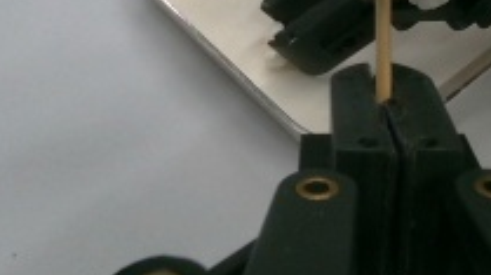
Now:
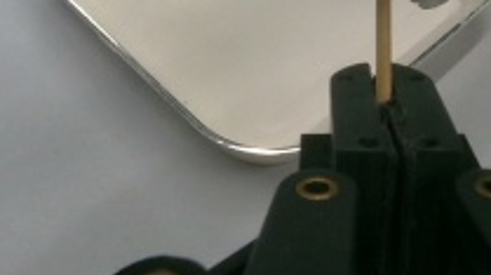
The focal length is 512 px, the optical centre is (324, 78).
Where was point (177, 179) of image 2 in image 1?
[262, 164]
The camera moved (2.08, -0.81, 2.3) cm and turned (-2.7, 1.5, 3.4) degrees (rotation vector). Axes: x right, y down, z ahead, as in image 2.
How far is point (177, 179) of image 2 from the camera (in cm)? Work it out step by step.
In image 1: (262, 164)
Lens distortion: small
Corrected for the turn = (262, 164) rotated by (2.7, -1.5, -3.4) degrees = (253, 144)
Shift in x = 253 - 177 = 76 px
Pixels from centre = 253 - 324 = -71 px
Depth = (focal length × move right - pixels from centre × move ahead) / shift = (512 × 2.08 - (-71) × 2.3) / 76 = (1064.96 - (-163.3)) / 76 = 1228.26 / 76 = 16.2 cm
